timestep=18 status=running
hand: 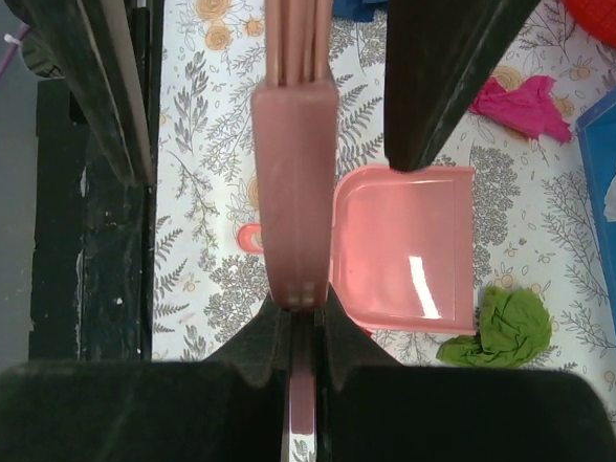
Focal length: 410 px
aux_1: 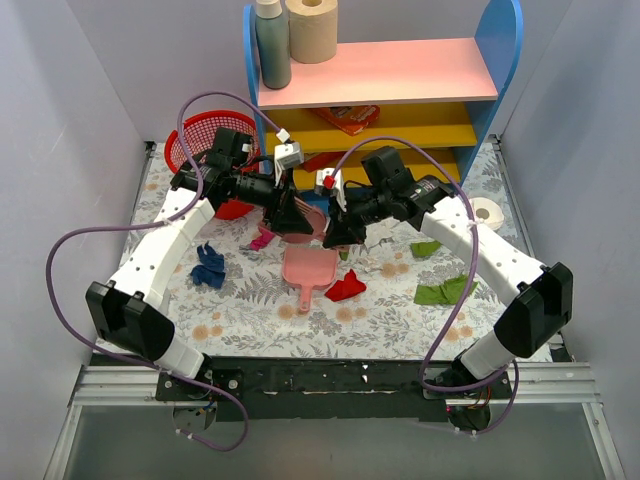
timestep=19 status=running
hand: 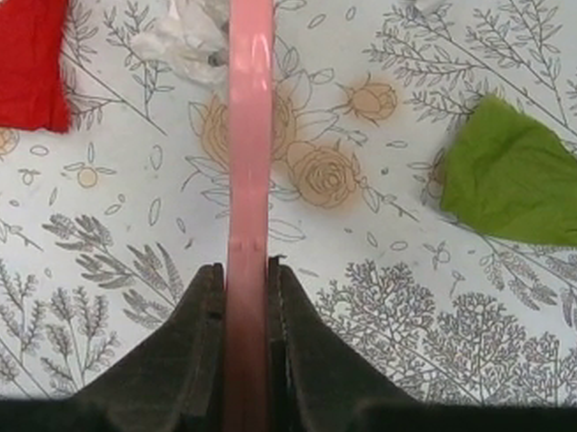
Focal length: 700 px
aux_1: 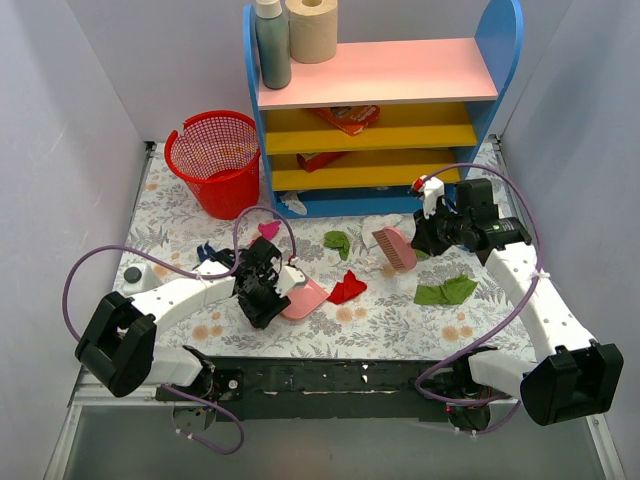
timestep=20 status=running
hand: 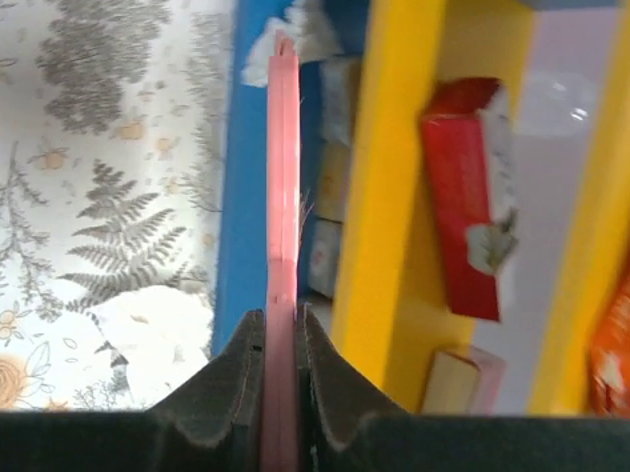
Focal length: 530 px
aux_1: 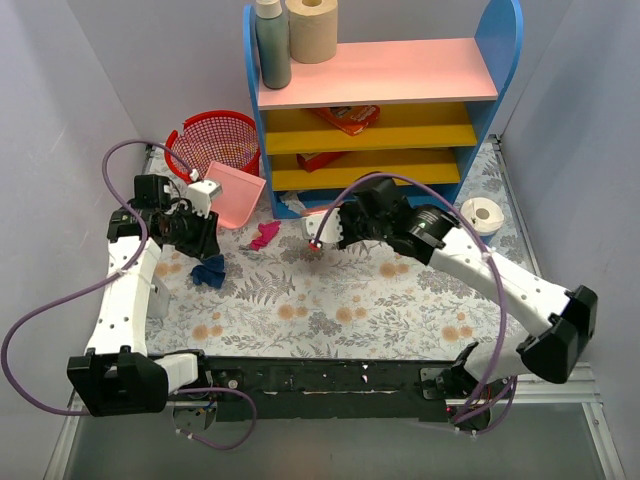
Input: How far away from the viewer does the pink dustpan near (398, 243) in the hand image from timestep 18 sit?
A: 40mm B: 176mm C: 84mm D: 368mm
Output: D
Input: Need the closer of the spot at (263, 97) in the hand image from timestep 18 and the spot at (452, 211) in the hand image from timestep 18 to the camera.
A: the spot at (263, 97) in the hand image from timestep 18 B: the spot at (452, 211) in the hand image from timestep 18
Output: A
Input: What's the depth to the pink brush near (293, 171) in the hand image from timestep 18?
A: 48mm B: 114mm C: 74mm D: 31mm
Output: C
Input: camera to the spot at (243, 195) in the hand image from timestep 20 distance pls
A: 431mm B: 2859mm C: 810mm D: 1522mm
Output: A
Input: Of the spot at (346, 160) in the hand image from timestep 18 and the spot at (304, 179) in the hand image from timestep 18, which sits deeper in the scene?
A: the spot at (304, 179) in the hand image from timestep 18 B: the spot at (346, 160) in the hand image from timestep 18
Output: B
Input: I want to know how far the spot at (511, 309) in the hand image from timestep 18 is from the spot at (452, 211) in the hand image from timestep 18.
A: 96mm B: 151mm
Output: A
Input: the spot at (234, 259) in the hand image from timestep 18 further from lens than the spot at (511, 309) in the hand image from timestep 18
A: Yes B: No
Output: A
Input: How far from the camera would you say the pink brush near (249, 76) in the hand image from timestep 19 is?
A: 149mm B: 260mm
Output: A
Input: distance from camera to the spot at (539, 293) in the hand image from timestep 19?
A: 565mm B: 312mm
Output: B
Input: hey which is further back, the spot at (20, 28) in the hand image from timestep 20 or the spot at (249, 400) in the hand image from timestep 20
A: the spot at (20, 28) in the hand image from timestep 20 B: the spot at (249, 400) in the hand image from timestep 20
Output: A
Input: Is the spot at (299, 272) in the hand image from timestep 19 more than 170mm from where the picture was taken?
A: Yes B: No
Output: A
